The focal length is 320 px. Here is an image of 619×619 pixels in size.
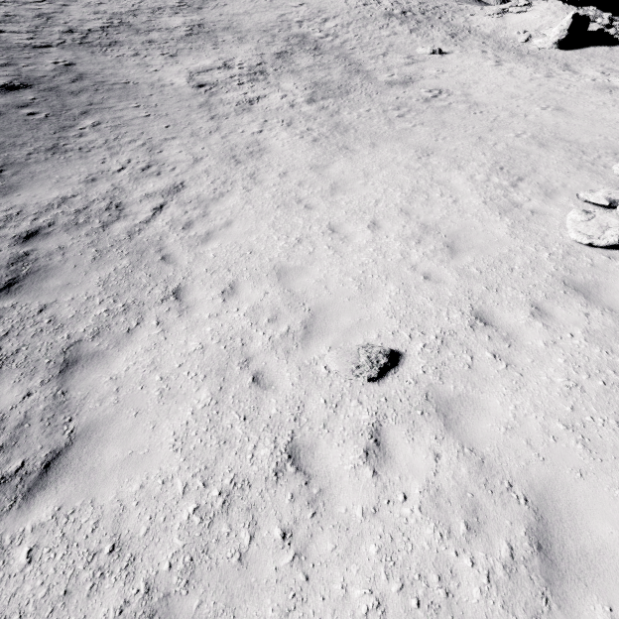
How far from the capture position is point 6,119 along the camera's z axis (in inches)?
438

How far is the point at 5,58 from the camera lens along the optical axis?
1485 cm

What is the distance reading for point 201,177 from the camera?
10.4 m

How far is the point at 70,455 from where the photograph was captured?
418 centimetres

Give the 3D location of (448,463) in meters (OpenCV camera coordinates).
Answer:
(1.81, 2.00, 4.12)

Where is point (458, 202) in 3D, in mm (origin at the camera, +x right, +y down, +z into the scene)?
(4198, -2996, 8968)

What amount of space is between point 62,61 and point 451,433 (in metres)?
23.3

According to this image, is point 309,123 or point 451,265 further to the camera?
point 309,123

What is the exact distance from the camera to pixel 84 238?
7.56 meters

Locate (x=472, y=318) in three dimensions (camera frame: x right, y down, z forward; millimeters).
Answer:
(3021, 177, 5898)

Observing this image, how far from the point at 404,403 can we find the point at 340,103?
55.4ft

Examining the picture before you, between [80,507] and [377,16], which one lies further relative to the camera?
[377,16]

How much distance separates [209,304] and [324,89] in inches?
698

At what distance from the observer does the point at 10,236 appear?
23.6 ft

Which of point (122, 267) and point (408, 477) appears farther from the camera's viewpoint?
point (122, 267)

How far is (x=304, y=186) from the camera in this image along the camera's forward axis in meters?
10.1

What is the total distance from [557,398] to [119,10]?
3696cm

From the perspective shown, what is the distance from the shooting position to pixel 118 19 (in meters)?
23.3

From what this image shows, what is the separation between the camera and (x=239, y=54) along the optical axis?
22908mm

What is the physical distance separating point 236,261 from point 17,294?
4.22 meters

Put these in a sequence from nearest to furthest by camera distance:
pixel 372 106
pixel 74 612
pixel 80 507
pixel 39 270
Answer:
pixel 74 612, pixel 80 507, pixel 39 270, pixel 372 106

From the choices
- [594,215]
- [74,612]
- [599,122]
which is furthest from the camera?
[599,122]

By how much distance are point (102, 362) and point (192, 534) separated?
3.19m
